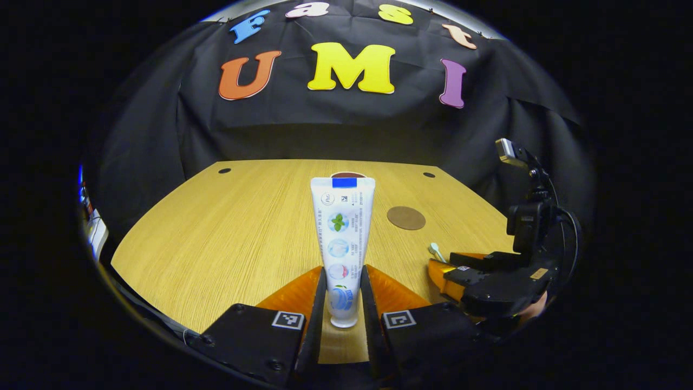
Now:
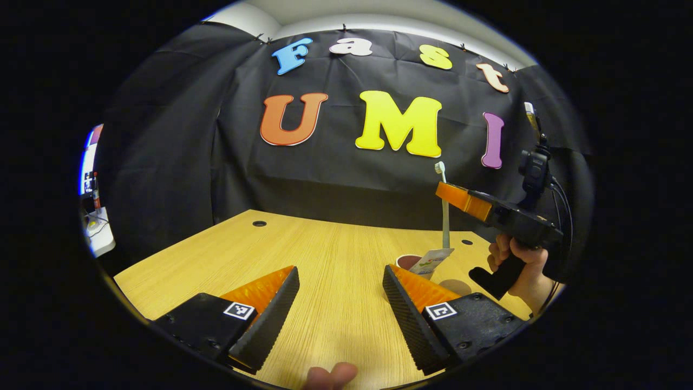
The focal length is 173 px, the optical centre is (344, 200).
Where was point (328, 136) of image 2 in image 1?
[281, 83]
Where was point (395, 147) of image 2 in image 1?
[346, 86]
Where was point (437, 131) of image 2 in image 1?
[389, 72]
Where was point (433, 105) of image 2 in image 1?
[386, 50]
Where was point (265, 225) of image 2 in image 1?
[230, 171]
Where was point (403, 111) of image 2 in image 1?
[354, 56]
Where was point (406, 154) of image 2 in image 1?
[358, 91]
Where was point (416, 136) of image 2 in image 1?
[368, 76]
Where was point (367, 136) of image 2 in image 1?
[319, 79]
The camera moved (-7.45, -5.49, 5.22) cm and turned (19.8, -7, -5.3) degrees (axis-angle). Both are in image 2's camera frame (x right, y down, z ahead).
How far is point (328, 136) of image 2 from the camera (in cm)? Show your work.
Same point in image 1: (281, 83)
Lens distortion: too large to triangulate
Estimated depth ~ 61.5 cm
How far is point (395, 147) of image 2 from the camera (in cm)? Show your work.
Same point in image 1: (346, 86)
Lens distortion: too large to triangulate
Estimated depth ~ 60.5 cm
